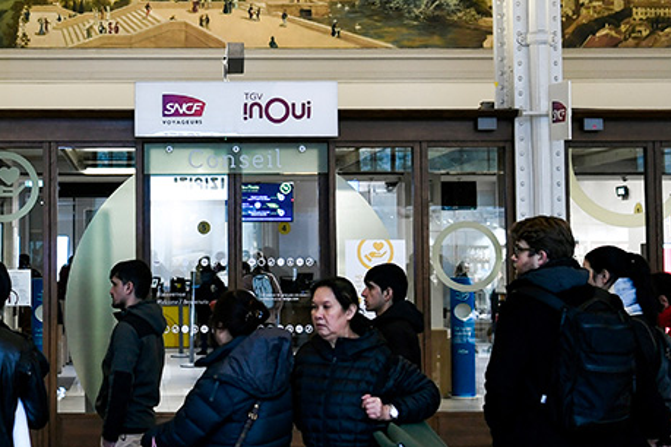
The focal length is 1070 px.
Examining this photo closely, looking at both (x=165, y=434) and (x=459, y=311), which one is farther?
(x=459, y=311)

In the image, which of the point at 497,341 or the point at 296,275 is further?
the point at 296,275

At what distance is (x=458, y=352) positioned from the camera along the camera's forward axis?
10015mm

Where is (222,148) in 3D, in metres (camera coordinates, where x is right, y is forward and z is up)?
(-1.00, 9.36, 0.67)

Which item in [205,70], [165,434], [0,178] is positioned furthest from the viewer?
[205,70]

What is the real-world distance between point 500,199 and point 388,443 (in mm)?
5464

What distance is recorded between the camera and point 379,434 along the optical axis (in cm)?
433

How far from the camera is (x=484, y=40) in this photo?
1287cm

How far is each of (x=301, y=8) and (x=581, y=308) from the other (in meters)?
8.56

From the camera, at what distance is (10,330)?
458cm

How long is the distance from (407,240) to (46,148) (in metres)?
3.29

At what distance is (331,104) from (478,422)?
3122mm

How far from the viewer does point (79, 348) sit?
9.12 metres

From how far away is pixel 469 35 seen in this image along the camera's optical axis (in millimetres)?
12835

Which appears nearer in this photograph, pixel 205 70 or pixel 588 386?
pixel 588 386

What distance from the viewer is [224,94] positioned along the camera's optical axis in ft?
29.1

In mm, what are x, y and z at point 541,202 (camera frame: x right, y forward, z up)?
(1705, 9220, 182)

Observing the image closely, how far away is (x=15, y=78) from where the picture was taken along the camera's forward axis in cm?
1202

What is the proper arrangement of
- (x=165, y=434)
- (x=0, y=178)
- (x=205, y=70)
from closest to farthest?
1. (x=165, y=434)
2. (x=0, y=178)
3. (x=205, y=70)

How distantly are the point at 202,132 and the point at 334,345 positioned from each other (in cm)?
471

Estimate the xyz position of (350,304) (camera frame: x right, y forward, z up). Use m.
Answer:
(0.05, 4.44, -0.33)

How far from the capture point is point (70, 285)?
30.1 ft

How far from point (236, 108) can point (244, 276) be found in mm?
1579
